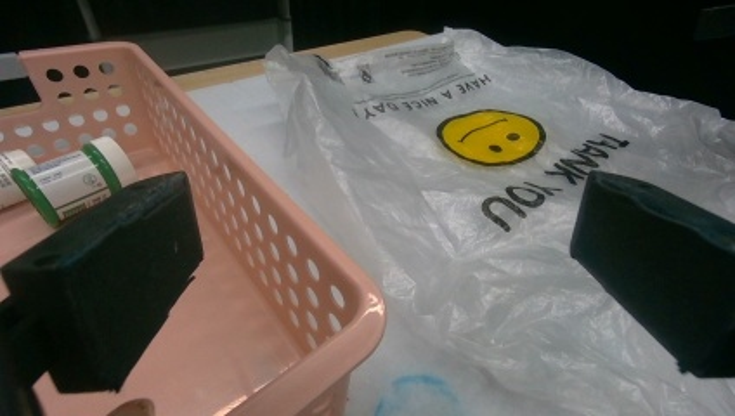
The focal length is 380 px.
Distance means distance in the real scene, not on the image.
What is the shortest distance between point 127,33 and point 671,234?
1.722 metres

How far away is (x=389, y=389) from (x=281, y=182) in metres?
0.170

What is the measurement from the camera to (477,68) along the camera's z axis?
0.466 metres

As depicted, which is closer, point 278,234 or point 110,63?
point 278,234

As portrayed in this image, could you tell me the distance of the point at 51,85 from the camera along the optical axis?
25.0cm

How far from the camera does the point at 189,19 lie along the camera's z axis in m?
1.463

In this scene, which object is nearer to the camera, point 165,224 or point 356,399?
point 165,224

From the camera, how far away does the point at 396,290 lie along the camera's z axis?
215 mm

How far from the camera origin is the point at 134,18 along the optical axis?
1352mm

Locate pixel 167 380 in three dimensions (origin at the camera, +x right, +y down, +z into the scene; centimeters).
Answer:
(-9.1, 7.9, 16.9)

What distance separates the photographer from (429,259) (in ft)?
0.773

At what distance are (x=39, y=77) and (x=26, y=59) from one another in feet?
0.036

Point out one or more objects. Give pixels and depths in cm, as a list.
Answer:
- green-capped bottle [75,177]: 22.9 cm
- bag [486,200]: 28.4 cm

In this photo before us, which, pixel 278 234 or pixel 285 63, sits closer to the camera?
pixel 278 234

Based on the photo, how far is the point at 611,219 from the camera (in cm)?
7.1

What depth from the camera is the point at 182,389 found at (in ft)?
0.547

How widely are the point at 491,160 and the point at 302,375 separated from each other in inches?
10.74

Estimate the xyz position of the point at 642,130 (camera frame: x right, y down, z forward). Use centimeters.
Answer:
(28.6, -8.0, 38.6)
